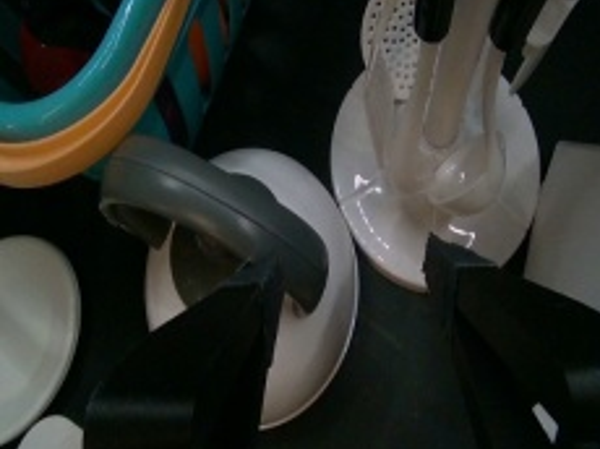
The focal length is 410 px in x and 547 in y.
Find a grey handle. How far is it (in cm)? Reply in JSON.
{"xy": [150, 184], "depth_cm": 15.2}
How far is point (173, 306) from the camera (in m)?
0.198
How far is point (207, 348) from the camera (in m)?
0.085
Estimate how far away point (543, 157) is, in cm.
27.4
